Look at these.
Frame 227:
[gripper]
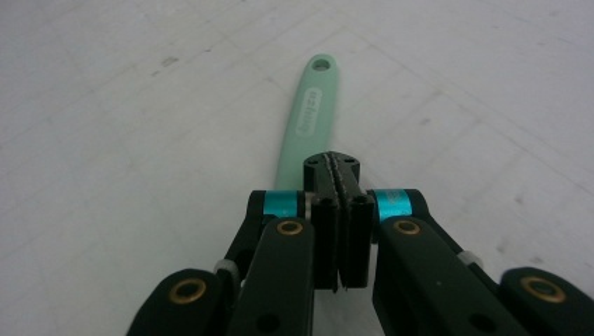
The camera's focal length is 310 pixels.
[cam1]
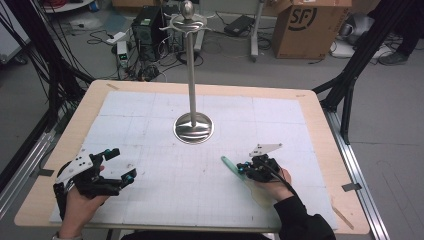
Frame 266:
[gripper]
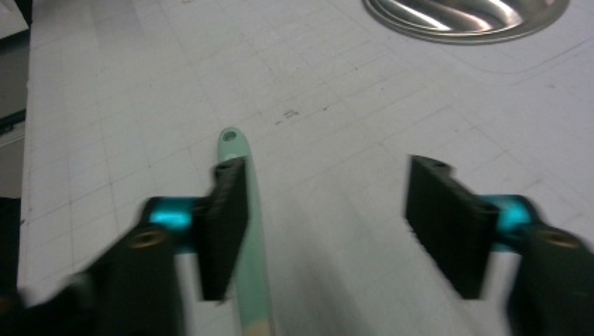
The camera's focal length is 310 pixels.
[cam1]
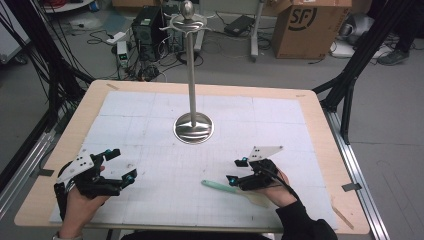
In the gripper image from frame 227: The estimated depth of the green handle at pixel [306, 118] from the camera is 125 mm.
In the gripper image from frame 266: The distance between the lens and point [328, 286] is 127 mm.
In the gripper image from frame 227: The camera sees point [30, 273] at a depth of 113 mm.
